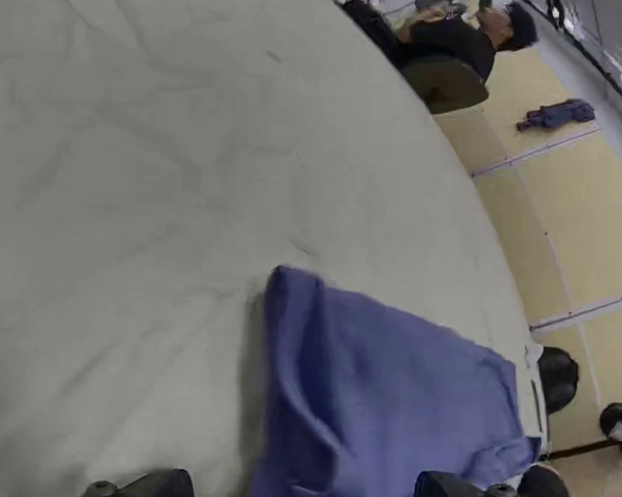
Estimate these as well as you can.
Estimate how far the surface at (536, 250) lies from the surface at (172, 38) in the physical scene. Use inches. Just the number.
75.2
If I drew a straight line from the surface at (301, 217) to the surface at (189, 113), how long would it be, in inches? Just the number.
3.4
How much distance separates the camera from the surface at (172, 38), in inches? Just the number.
7.1
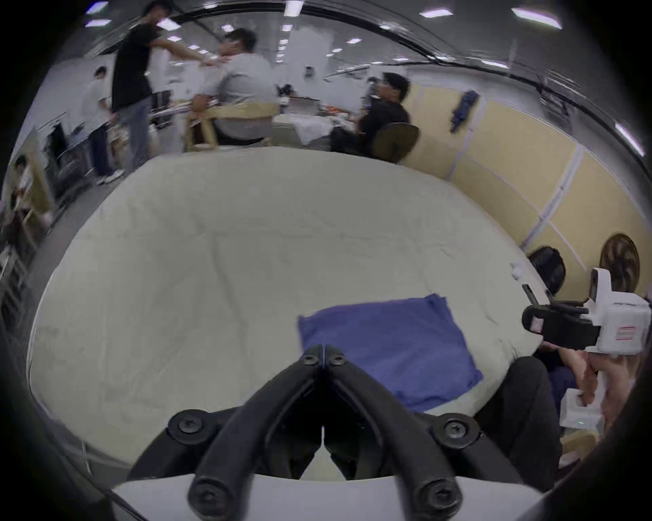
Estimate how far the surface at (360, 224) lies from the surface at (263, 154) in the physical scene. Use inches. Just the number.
23.0
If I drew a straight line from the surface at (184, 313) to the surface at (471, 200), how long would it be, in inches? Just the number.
60.7
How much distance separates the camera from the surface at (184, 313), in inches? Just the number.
9.7
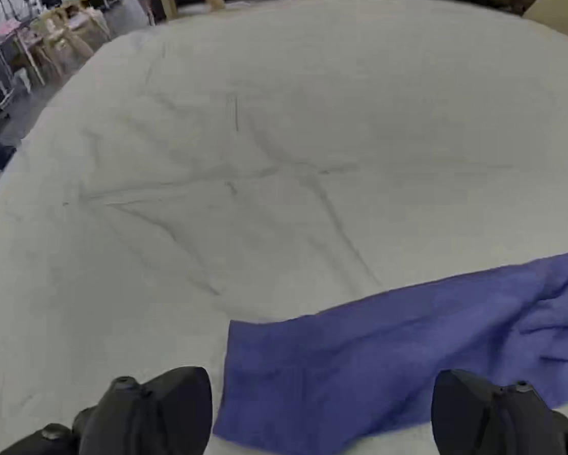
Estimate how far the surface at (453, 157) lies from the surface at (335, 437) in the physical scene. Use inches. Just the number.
10.1
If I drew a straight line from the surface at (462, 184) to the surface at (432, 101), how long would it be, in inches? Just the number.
5.2
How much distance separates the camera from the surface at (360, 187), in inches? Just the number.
9.3
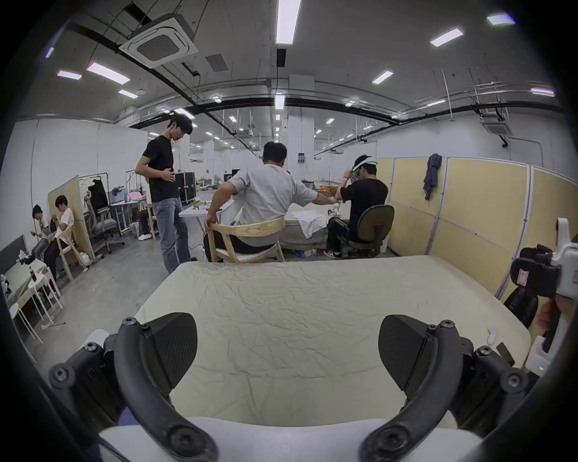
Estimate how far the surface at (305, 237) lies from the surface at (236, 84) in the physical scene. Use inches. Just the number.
239.0
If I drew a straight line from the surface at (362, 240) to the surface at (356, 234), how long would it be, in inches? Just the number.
3.2
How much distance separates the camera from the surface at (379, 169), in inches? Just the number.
98.6
